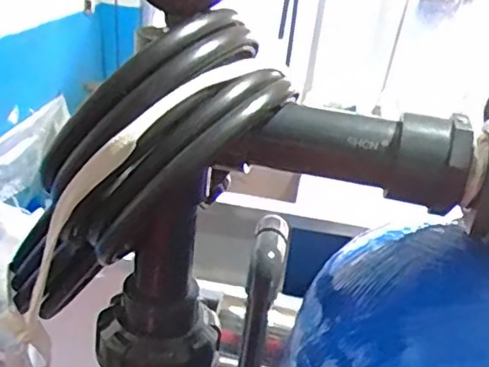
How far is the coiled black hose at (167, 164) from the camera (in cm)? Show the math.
Opposite edges: (8, 282), (258, 44)
Real span ≈ 19.0 cm
Span in pixels = sqrt((258 - 8)^2 + (282 - 44)^2) = 345 px
Focal length ≈ 590 px
Distance from the camera = focal length * real span / span in pixels = 590 * 19.0 / 345 = 32.5 cm
